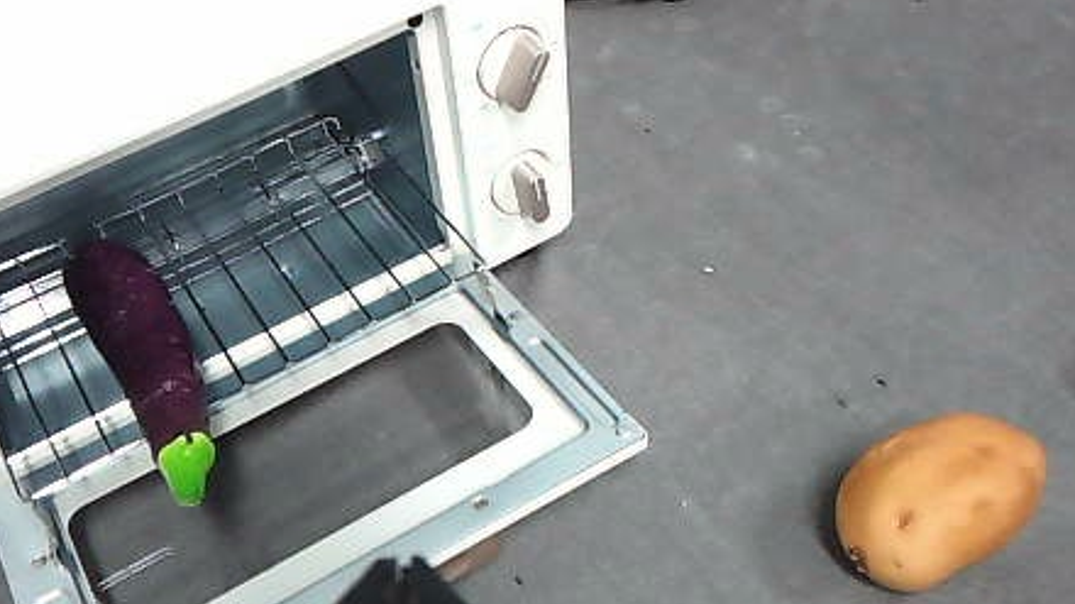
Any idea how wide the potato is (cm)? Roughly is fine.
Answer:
6 cm
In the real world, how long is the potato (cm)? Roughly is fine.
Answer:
9 cm
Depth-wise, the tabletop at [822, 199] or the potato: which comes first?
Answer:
the potato
